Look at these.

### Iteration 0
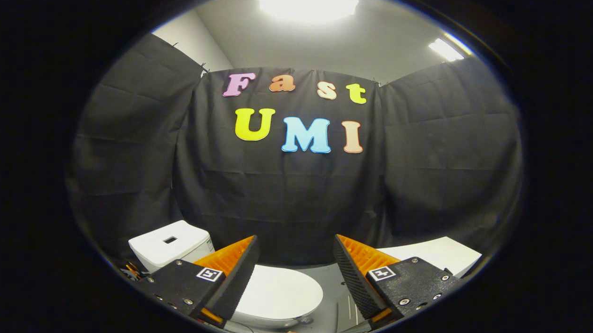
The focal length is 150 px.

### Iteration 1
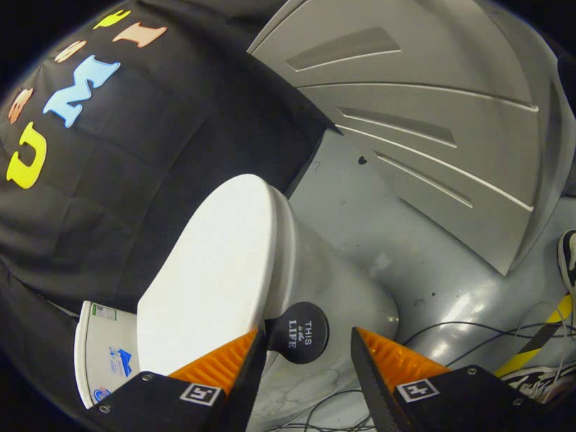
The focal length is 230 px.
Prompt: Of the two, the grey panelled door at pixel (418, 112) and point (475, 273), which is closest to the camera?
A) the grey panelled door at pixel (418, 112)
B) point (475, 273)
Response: A)

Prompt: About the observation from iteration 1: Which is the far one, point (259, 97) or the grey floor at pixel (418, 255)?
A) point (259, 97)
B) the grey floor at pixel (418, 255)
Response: A)

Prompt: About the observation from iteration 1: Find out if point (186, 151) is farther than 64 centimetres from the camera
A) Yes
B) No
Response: A)

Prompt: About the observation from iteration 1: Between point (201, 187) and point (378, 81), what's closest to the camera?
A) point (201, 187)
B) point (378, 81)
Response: B)

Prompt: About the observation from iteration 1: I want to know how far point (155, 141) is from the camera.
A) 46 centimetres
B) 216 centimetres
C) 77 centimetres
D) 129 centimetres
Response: C)

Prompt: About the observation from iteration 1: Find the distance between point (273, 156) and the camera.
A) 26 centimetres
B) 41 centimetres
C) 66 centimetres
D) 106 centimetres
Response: D)

